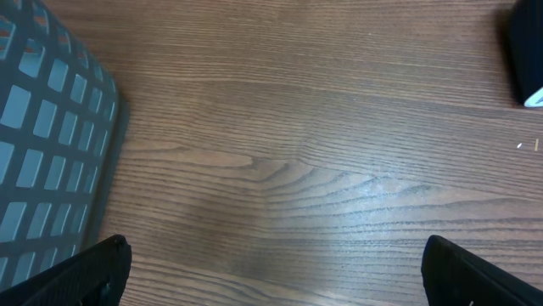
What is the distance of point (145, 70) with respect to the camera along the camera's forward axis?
34.2 cm

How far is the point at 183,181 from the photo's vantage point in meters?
0.30

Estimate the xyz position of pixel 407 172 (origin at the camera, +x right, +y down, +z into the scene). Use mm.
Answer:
(142, 19, 289)

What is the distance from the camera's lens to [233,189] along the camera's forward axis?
0.30m

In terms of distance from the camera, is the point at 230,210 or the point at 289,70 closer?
the point at 230,210

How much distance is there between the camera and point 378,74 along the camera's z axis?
1.037 ft

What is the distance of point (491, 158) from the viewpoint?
0.935 feet

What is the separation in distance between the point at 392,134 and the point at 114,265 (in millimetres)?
284

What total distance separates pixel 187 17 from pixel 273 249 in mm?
305

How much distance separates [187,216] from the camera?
0.30 meters

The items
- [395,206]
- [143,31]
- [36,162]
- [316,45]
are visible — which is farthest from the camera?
[143,31]

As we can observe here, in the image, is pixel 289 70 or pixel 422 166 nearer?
pixel 422 166

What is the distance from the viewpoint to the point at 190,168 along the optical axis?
0.31 metres

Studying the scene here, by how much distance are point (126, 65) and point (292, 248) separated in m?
0.30

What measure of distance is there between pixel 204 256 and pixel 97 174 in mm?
134

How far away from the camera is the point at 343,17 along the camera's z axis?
13.27 inches

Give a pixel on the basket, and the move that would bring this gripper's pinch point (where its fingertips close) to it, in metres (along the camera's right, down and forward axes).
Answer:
(42, 127), offset (-0.165, -0.052, 0.102)

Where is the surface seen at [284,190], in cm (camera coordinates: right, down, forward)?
(1.3, 3.9, 29.4)
